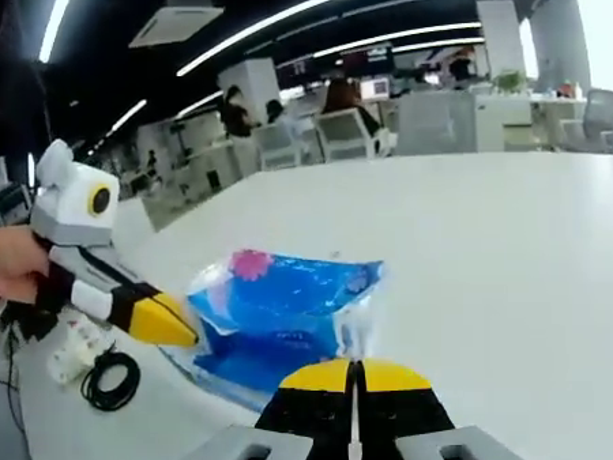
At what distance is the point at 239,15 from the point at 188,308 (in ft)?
15.14

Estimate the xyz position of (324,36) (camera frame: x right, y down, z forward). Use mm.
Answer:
(233, -3906, 4858)

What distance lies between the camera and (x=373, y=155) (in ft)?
7.71

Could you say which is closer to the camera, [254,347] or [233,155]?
[254,347]

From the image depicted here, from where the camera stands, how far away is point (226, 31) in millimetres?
3748

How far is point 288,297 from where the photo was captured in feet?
0.61

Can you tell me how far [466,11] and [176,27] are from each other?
5.10 m

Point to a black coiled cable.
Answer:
(108, 379)

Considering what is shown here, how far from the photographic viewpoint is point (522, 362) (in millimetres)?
181

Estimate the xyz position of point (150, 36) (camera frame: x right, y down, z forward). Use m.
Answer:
(-1.904, -2.186, 2.402)

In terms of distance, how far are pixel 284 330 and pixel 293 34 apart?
608.3 cm

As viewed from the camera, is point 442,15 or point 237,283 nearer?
point 237,283

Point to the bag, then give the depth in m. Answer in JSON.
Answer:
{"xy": [279, 323], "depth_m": 0.160}

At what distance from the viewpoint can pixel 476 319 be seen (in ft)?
0.82

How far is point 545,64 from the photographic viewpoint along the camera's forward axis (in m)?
3.20

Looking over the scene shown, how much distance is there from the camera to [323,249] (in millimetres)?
477

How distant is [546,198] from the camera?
0.40 meters

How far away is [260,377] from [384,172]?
2.333 feet
